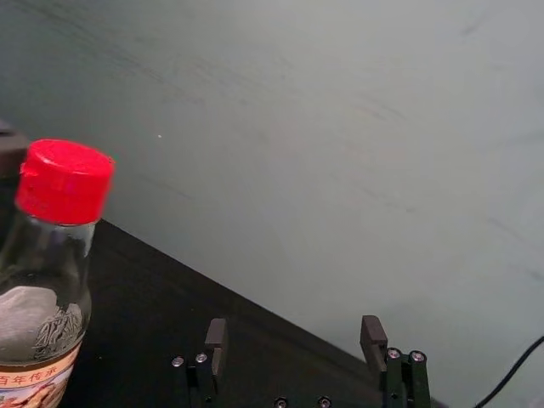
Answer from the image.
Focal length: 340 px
the surface at x=116, y=116 camera depth (millimetres): 675
camera depth of the surface at x=247, y=294 (millimetres): 730
the surface at x=427, y=257 camera range (millimetres): 634
spatial distance the surface at x=427, y=257 to the surface at x=121, y=73 (millimetres): 690
larger camera distance the surface at x=512, y=167 or the surface at x=432, y=362: surface at x=432, y=362
